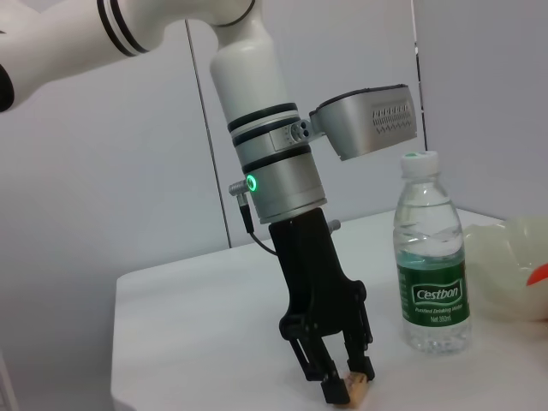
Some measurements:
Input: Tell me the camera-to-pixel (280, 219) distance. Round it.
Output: 40 cm.
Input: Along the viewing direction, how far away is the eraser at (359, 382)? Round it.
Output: It's about 43 cm away.
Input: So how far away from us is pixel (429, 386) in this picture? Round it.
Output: It's roughly 42 cm from the lens.
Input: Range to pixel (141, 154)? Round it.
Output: Maybe 85 cm.
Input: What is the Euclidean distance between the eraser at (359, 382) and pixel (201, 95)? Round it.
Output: I'd say 57 cm.
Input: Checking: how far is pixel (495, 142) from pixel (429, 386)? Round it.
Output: 50 cm
